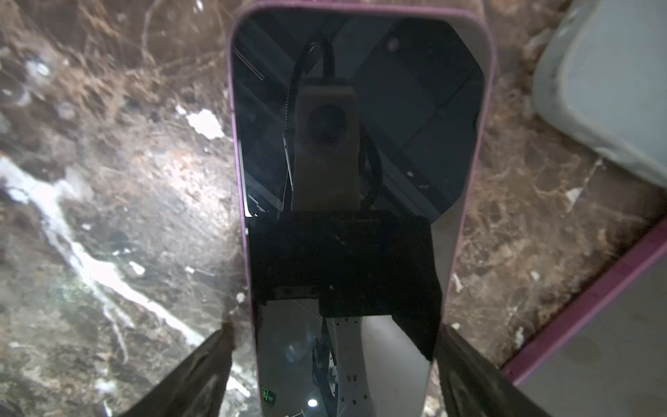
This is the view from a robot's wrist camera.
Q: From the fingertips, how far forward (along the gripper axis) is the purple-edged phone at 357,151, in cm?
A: 1.5
